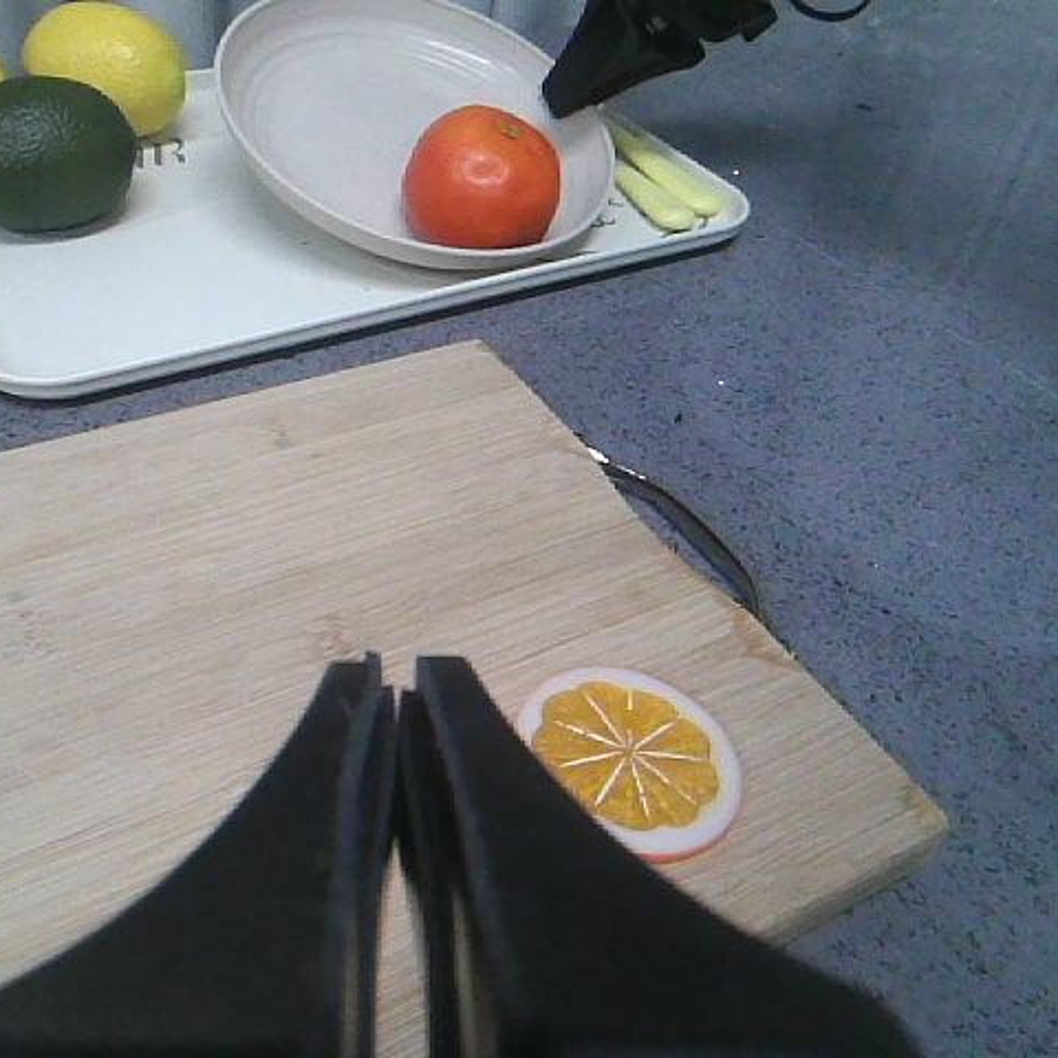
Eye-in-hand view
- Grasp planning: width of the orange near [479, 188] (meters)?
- Close to 0.071 m.
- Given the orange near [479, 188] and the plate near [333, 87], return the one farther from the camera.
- The farther one is the plate.
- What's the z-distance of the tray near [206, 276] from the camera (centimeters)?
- Depth: 47.9 cm.
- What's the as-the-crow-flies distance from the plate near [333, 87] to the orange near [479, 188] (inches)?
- Somewhere around 5.8 in.
